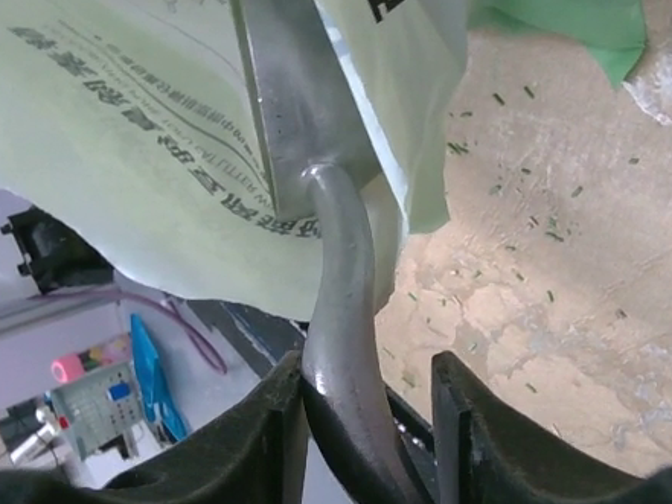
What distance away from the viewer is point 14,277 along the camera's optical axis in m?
0.611

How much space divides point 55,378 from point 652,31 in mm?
1098

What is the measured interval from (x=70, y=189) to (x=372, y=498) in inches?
4.47

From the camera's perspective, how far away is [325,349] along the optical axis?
0.388 feet

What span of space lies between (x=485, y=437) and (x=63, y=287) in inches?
25.16

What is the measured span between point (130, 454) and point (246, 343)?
1457mm

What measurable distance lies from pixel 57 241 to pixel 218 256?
20.74 inches

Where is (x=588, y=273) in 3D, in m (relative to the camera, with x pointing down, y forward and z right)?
(0.009, 0.247, 0.107)

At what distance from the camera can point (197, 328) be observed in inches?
28.88

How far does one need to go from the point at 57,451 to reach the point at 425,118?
1923 millimetres

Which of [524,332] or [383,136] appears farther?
[524,332]

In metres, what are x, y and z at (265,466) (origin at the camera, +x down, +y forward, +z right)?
(0.028, 0.078, -0.009)

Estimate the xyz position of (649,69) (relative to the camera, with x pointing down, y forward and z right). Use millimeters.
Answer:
(-63, 202, 108)

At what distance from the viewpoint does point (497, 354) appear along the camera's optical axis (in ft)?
1.015

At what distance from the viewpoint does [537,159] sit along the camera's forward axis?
253 millimetres

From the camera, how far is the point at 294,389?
114 mm

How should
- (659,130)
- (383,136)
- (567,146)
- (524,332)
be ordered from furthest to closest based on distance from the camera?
(524,332) > (567,146) > (659,130) > (383,136)

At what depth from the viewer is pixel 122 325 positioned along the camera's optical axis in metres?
1.069

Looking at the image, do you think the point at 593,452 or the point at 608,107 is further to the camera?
the point at 593,452

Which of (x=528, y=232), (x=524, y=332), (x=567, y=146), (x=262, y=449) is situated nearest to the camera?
(x=262, y=449)

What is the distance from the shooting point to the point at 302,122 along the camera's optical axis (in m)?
0.148

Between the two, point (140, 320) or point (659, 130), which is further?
point (140, 320)

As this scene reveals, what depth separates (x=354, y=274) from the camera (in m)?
0.131
